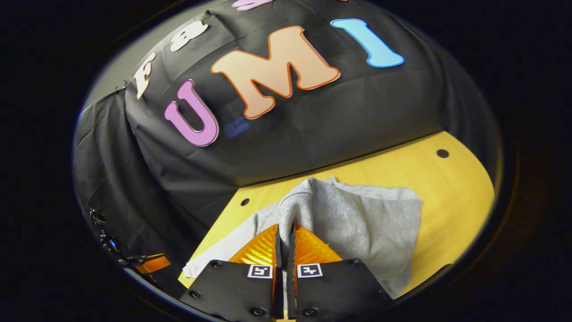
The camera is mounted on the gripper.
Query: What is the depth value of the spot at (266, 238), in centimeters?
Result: 10.5 cm.
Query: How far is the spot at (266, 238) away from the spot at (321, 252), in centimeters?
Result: 4.8 cm.
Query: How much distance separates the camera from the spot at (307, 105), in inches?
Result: 17.2 in.
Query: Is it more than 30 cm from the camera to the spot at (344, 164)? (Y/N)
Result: Y.
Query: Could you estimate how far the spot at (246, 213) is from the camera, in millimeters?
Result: 539 mm.
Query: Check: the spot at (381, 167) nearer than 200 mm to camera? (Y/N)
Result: N.
